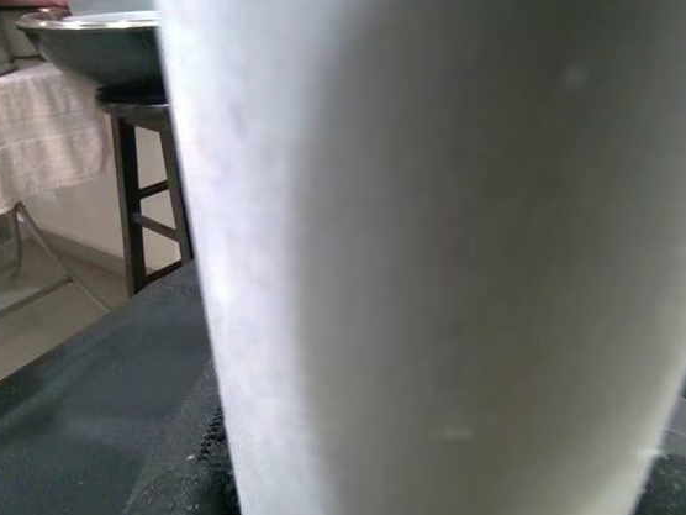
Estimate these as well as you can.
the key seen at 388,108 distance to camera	Key not found.
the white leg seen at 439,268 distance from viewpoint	47mm.
